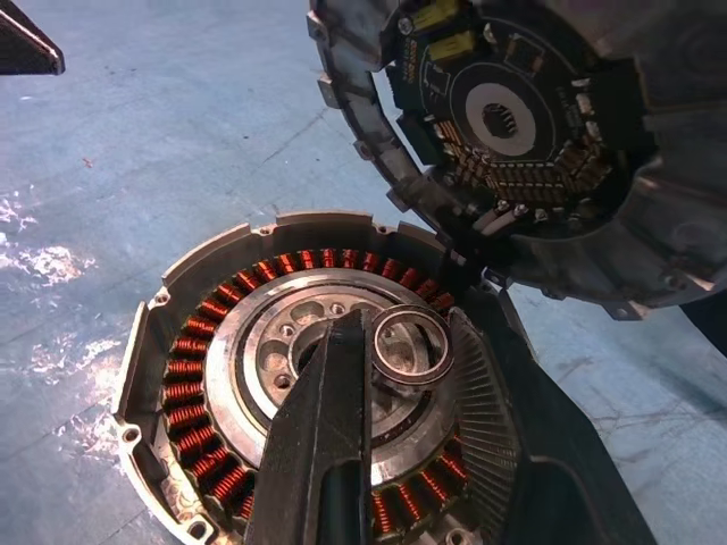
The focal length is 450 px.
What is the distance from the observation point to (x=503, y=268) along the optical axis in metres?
0.113

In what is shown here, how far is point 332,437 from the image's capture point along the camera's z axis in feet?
0.204

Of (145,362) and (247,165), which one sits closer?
(145,362)

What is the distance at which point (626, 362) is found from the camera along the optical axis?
153 mm

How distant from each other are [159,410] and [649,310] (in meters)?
0.105

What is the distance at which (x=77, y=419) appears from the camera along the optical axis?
0.401 ft

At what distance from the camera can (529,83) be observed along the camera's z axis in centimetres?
7.0

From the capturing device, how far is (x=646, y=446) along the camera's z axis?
13.3cm

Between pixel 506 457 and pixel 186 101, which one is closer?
pixel 506 457

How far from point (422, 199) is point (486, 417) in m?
0.062

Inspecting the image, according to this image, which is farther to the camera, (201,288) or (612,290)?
(201,288)

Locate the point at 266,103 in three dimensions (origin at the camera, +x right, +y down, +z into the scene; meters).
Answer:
(-0.051, -0.093, 0.243)

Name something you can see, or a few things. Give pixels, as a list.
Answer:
- small silver ring (411,344)

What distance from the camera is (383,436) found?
0.334 feet

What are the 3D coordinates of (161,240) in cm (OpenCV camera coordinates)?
(-7.5, -1.3, 16.9)

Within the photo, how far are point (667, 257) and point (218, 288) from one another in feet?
0.345

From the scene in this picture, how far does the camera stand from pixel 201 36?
0.293 metres
